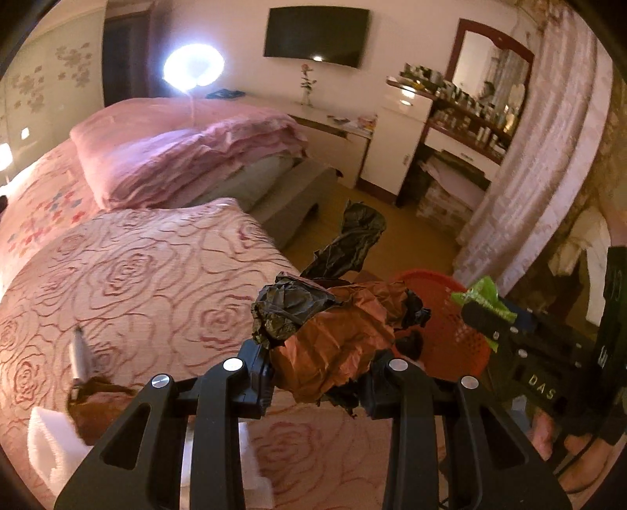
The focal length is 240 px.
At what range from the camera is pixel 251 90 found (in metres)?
1.914

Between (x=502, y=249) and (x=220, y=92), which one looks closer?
(x=502, y=249)

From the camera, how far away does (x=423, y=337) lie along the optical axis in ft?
1.473

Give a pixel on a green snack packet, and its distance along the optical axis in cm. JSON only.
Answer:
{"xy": [484, 294], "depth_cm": 16.1}

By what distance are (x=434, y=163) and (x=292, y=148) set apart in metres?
0.935

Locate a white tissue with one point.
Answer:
[47,443]

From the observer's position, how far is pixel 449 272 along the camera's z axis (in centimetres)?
117.4

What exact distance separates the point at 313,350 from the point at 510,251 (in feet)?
2.808

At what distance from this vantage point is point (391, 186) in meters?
1.459

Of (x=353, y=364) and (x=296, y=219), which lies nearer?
(x=353, y=364)

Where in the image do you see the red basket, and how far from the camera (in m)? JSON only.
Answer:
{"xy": [463, 345], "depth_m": 0.350}

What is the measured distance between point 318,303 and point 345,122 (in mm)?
1626

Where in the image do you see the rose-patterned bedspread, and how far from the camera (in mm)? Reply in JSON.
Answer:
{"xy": [156, 283], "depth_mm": 233}

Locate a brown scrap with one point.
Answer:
[98,404]

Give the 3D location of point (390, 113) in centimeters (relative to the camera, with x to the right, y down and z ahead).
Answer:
(44.0, -84.1, 114.7)

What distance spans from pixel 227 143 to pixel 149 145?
0.250 metres

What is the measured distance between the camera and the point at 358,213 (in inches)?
4.73

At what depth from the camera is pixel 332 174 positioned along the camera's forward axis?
1173mm

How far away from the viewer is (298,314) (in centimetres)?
9.1

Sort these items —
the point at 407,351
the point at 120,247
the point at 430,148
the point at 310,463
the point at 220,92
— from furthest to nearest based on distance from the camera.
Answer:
the point at 220,92 → the point at 430,148 → the point at 407,351 → the point at 120,247 → the point at 310,463

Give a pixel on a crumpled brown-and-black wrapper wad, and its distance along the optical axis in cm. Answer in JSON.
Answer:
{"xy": [332, 333], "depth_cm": 8.2}

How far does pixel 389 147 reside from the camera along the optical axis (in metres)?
1.293

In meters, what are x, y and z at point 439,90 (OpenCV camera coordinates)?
(0.791, -1.072, 1.076)
